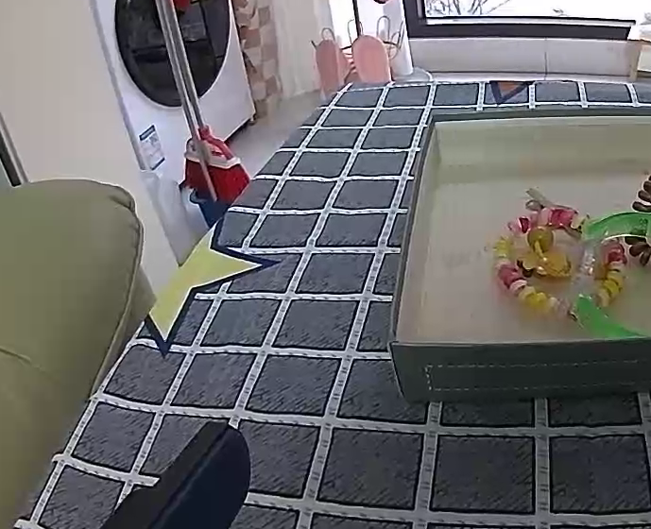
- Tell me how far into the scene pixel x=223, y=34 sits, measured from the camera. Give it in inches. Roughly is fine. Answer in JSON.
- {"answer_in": 68}
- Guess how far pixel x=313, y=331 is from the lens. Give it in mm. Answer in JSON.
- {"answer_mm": 283}
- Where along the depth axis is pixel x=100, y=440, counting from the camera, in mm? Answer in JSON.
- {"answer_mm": 256}
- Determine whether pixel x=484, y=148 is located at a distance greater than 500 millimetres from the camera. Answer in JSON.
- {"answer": false}
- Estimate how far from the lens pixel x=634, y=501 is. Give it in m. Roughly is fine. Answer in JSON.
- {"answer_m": 0.17}
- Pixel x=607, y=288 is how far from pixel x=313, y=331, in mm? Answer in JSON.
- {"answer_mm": 141}
